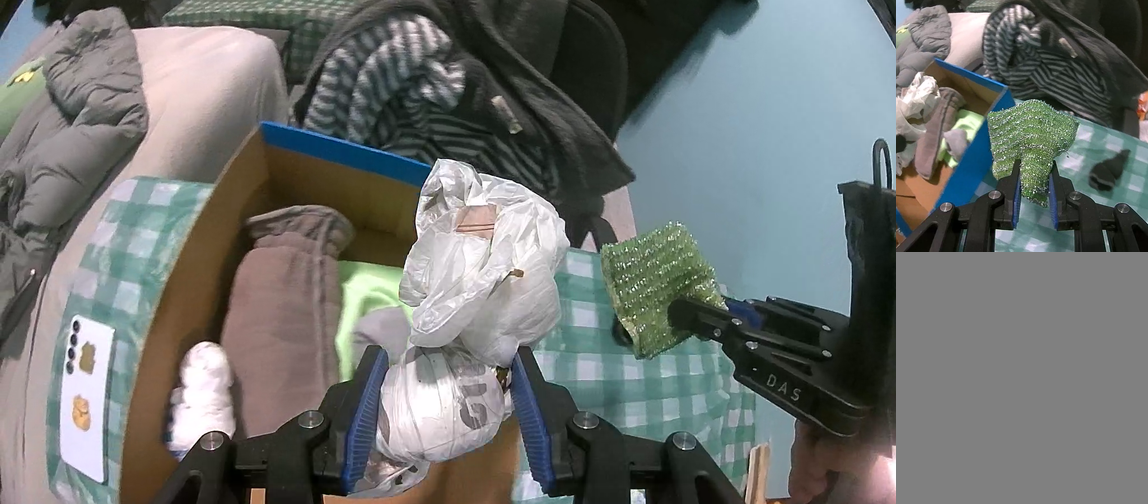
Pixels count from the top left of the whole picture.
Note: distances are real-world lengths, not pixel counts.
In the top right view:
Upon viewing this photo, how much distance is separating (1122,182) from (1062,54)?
348mm

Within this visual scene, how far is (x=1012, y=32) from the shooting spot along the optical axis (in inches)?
14.44

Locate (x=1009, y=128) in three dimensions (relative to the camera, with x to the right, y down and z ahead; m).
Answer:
(-0.010, 0.002, 0.125)

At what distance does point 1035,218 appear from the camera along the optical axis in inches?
9.76

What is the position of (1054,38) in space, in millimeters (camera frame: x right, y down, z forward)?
(79, -227, 360)

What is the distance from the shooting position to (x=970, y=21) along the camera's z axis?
1.02 m

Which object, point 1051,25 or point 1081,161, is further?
point 1051,25

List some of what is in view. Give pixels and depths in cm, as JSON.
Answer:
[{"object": "sparkly green scrubbing cloth", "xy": [1031, 133], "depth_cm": 11.5}, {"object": "checked tablecloth", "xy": [1144, 190], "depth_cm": 22.2}, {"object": "black sock", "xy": [1108, 167], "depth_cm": 22.9}, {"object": "box", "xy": [979, 159], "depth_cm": 24.4}]

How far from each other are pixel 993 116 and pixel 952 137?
0.19 m

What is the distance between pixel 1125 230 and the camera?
4.6 cm

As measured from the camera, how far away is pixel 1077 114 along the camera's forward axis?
0.51 metres

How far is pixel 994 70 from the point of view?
50.1 cm

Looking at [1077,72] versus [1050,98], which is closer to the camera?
[1077,72]

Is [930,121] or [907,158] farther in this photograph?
[930,121]

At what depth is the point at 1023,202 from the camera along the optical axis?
0.862ft

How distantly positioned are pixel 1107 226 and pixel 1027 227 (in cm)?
22.8

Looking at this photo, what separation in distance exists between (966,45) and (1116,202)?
1060 mm

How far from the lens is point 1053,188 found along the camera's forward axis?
8.7 centimetres
